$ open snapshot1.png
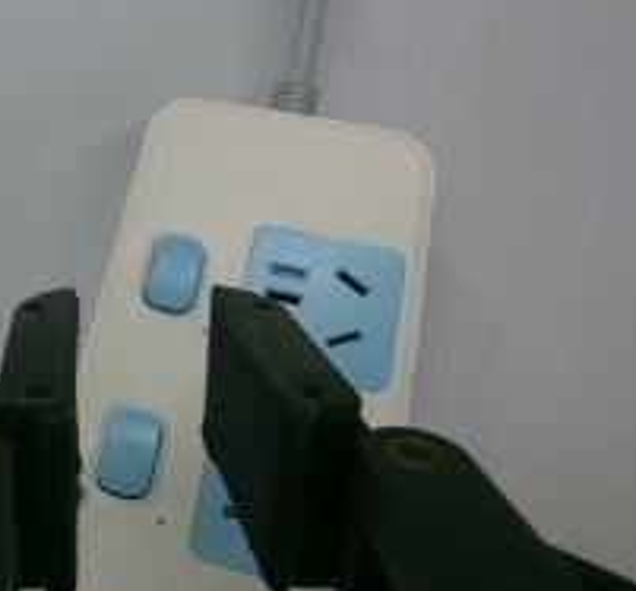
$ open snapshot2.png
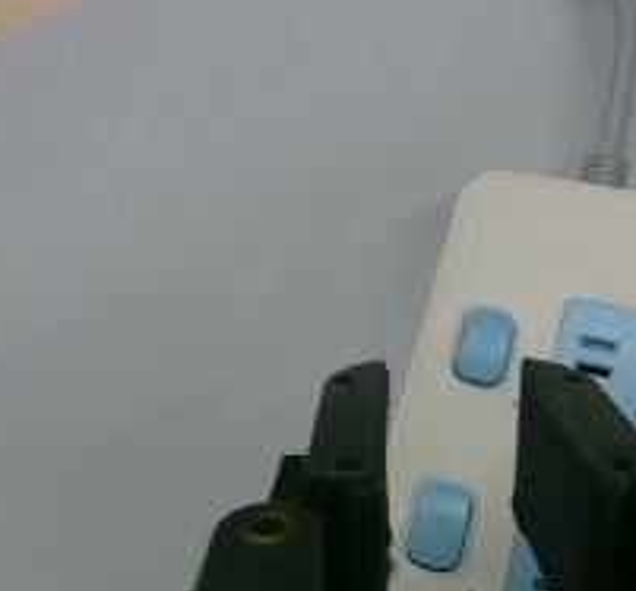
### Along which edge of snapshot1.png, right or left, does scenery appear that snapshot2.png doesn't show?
Right

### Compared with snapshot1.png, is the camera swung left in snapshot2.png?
Yes

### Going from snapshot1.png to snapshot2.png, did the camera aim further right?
No

